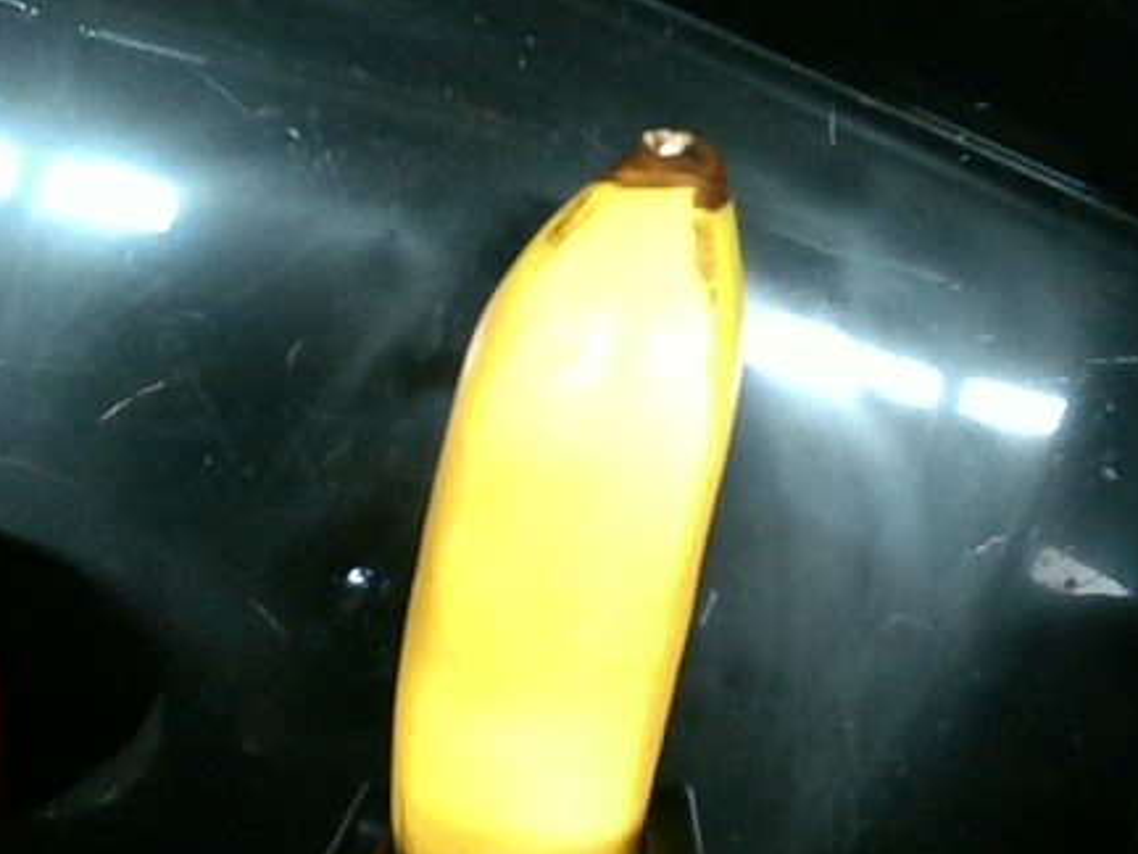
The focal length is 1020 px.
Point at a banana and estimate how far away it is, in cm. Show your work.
Position in the image: (588, 430)
Endpoints: (412, 599), (683, 640)
Apparent size = √((683 − 412)² + (640 − 599)²) = 274 px
True size ≈ 3.8 cm
Depth = focal length × true size / apparent size = 1020 × 3.8 / 274 = 14.1 cm
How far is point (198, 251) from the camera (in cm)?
16.5
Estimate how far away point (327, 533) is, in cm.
17.1
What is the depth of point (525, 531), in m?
0.134
